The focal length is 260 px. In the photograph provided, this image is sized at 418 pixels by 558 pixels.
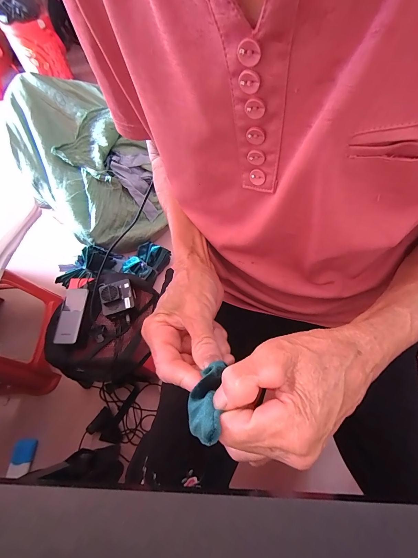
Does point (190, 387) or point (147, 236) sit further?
point (147, 236)

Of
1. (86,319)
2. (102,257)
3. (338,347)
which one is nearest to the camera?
(338,347)

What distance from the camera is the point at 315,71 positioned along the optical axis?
0.458 ft

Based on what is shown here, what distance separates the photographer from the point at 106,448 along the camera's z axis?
2.576ft

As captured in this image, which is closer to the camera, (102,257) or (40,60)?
(102,257)

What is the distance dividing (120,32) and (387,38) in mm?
156

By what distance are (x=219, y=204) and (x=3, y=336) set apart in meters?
1.207

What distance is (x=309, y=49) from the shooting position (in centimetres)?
13.3

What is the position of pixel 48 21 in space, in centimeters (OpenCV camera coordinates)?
(-87.2, -139.6, 142.0)

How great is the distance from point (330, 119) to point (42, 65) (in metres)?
2.030

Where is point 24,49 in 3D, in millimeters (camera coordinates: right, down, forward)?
(-1044, -1297, 1482)

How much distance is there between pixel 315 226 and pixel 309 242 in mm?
20

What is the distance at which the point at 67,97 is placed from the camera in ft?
3.452

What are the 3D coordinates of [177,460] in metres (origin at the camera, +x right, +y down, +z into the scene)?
(-0.038, 0.220, 0.317)

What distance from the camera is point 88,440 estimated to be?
81.5 cm

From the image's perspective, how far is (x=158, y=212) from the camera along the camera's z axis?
3.604 feet

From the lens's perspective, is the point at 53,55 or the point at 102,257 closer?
the point at 102,257

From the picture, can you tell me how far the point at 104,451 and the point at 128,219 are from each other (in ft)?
2.598

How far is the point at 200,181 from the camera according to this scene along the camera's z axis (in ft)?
0.765

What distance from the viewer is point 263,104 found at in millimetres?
157

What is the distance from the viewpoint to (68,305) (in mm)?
595

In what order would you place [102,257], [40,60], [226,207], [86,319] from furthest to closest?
[40,60]
[102,257]
[86,319]
[226,207]

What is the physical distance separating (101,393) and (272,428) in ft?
2.889
